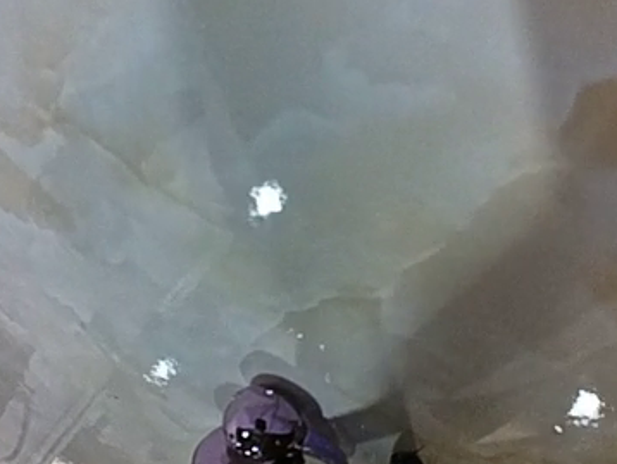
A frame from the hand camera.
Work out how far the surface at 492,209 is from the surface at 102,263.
about 6.7 cm
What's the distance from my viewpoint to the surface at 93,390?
about 13.5 cm
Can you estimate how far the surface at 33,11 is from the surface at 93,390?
about 9.6 cm
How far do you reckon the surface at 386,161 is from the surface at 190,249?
about 3.6 cm
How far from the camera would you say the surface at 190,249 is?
about 8.4 cm
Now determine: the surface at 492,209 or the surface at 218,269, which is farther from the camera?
the surface at 218,269
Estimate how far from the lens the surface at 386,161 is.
about 6.1 cm
